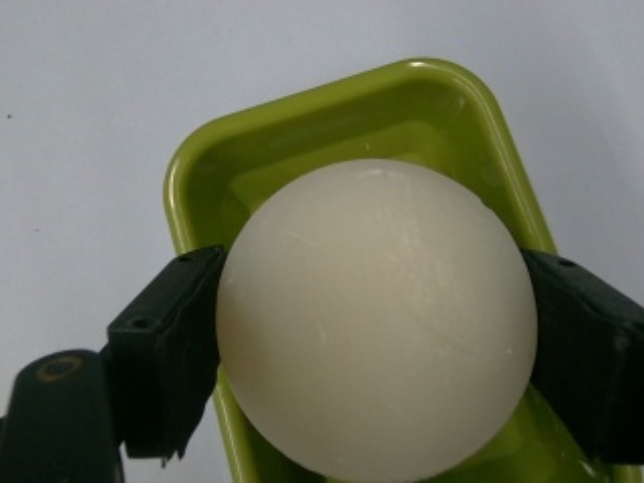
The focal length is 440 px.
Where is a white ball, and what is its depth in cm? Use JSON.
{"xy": [377, 308], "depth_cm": 7.4}
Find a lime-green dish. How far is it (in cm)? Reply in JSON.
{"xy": [413, 111], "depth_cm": 12.7}
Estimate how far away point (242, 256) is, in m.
0.080
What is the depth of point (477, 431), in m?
0.076
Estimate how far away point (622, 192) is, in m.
0.141
